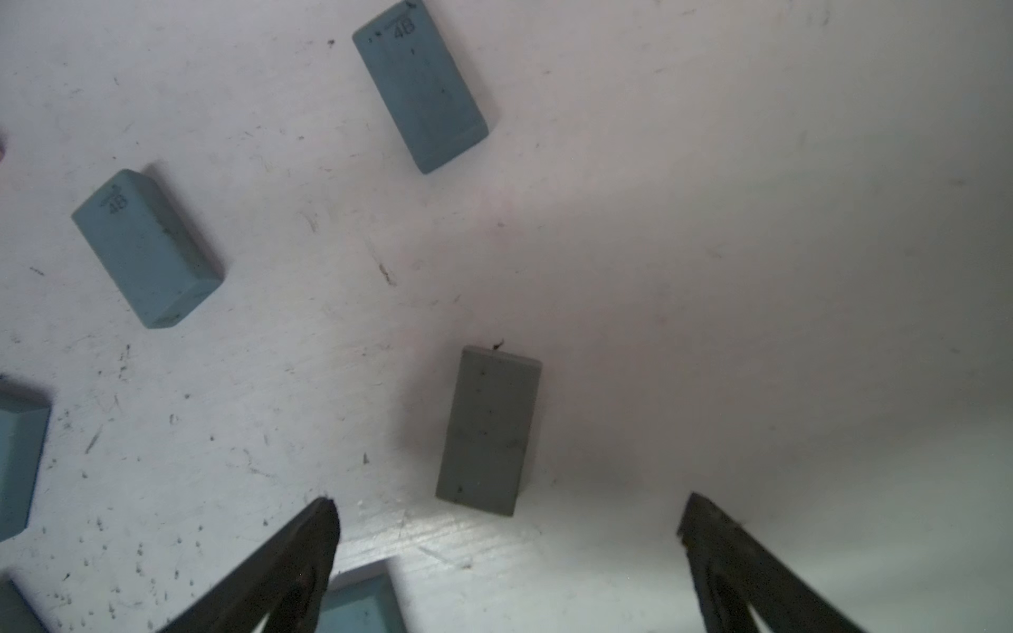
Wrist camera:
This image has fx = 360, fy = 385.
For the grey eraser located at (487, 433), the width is 2.6 cm.
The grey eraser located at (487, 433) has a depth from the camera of 11.0 cm.
